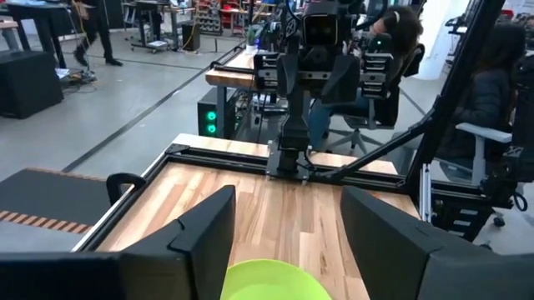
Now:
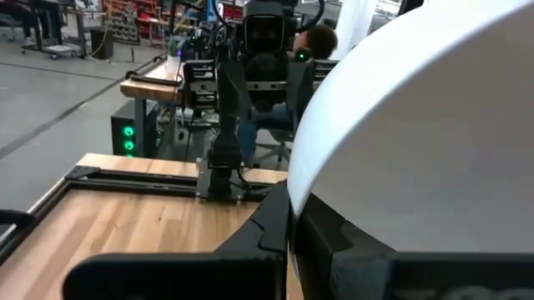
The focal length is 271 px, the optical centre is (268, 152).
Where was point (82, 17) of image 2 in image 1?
[175, 13]
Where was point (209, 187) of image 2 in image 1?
[277, 166]
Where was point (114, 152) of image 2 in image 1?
[200, 134]
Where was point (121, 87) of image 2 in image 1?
[206, 76]
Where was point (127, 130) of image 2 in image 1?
[210, 115]
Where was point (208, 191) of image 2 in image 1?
[276, 170]
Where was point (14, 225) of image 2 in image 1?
[133, 185]
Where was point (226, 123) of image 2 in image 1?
[294, 108]
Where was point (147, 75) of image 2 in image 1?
[228, 64]
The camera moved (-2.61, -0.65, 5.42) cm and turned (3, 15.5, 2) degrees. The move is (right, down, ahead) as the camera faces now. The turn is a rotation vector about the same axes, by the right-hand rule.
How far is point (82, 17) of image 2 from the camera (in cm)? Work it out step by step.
Match in image 1: (175, 13)
Lens distortion: small
With the camera's turn undone = (175, 13) rotated by (-3, -15.5, -2) degrees = (81, 17)
Parallax in x = 81 − 82 = -1 px, too small to triangulate
Depth by eye ≈ 504.5 cm
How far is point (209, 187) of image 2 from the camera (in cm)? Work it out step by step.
Match in image 1: (277, 166)
Lens distortion: small
With the camera's turn undone = (277, 166) rotated by (-3, -15.5, -2) degrees = (203, 182)
Parallax in x = 203 − 209 = -6 px, too small to triangulate
Depth by eye ≈ 73.7 cm
